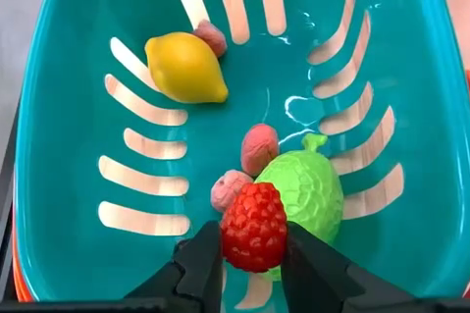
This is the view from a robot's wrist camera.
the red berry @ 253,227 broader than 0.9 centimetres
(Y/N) Y
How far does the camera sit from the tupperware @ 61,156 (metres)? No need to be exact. Approximately 0.14 metres.
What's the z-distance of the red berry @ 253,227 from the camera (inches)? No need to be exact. Looks like 4 inches.
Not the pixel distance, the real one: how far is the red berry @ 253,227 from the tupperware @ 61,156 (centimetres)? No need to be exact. Close to 10 centimetres.
